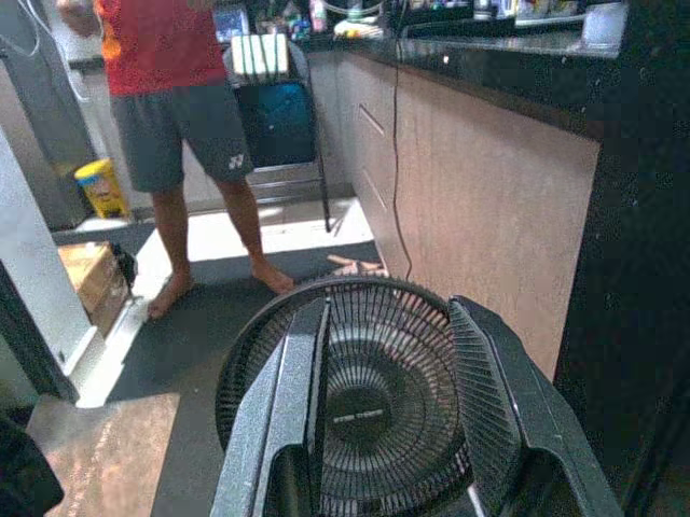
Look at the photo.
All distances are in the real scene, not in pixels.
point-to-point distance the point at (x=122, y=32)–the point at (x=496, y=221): 1.05 m
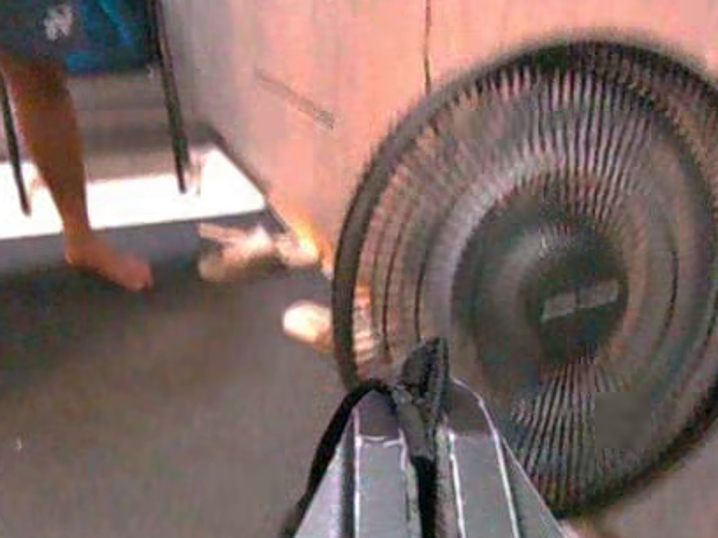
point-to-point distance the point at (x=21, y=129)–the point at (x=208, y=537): 0.81 m
